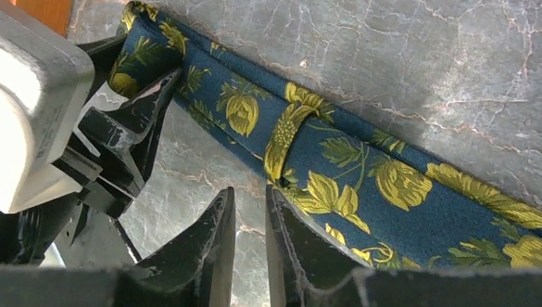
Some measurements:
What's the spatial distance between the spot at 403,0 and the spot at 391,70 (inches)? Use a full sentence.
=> In the real scene, the spot at 403,0 and the spot at 391,70 are separated by 1.2 in, point to point.
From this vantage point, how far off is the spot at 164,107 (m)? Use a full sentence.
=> The camera sees the spot at 164,107 at a depth of 0.243 m.
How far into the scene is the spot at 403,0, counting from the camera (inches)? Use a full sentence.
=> The spot at 403,0 lies at roughly 6.8 in from the camera.
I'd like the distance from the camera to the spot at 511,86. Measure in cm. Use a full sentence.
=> From where the picture was taken, the spot at 511,86 is about 14.9 cm away.
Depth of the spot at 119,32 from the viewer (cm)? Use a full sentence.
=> Seen from the camera, the spot at 119,32 lies at a depth of 28.1 cm.
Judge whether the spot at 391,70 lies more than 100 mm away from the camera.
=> Yes.
